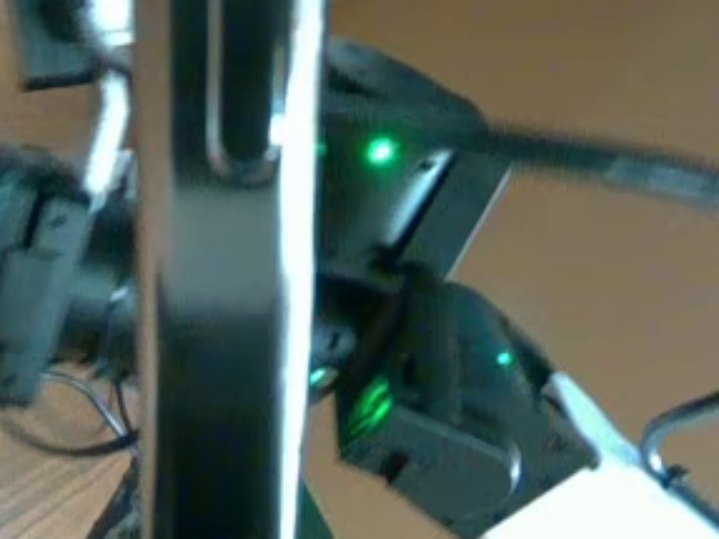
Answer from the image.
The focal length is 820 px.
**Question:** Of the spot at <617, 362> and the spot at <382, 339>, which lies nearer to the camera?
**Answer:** the spot at <382, 339>

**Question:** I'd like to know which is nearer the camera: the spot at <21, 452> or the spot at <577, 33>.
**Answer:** the spot at <21, 452>

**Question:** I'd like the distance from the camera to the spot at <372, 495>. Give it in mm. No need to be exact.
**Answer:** 1097 mm

